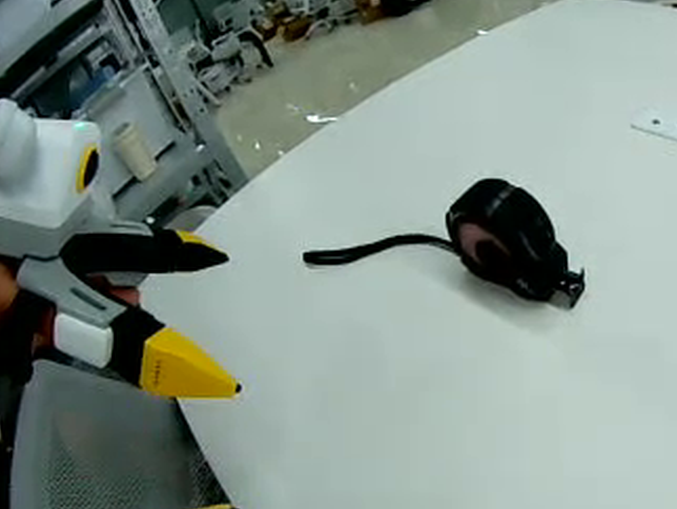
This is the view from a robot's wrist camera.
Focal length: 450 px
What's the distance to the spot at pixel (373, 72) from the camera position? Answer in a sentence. Along the camera's viewing axis, the spot at pixel (373, 72) is 3073 millimetres out.
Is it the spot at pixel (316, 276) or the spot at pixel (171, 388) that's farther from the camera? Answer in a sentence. Of the two, the spot at pixel (316, 276) and the spot at pixel (171, 388), the farther is the spot at pixel (316, 276).
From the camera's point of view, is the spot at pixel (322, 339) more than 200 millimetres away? Yes
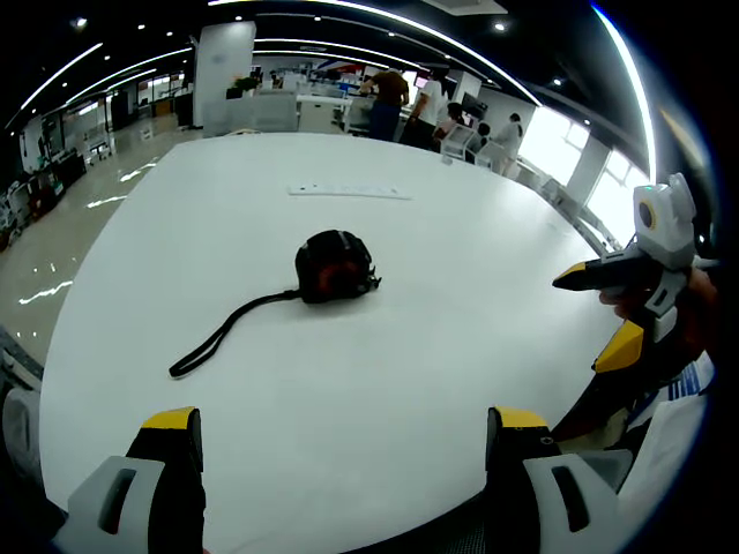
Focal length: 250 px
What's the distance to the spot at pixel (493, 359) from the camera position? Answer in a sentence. Along the camera's viewing axis, the spot at pixel (493, 359) is 301 millimetres out.
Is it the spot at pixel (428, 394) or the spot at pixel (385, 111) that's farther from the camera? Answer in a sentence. Of the two, the spot at pixel (428, 394) and the spot at pixel (385, 111), the farther is the spot at pixel (385, 111).
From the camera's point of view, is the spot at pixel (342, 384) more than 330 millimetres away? No
